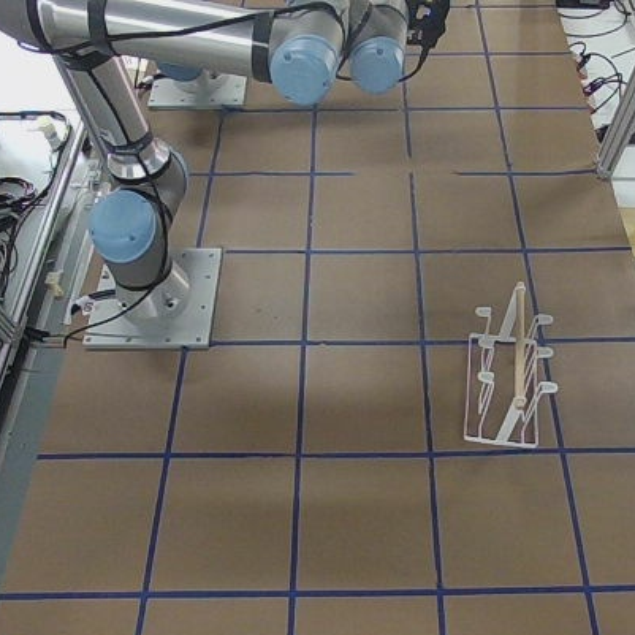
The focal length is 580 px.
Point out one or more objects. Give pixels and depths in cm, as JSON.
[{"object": "white wire cup rack", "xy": [502, 374], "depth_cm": 113.8}]
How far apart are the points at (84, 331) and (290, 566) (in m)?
0.638
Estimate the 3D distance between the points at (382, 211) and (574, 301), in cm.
47.5
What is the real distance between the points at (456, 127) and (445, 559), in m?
1.084
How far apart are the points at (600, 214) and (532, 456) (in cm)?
63.9
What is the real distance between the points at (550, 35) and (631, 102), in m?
0.619
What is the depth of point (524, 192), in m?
1.389
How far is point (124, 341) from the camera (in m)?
1.175
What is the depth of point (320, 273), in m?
1.269
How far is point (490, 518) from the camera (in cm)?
100.2
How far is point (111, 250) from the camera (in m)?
1.028
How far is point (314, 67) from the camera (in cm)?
68.4
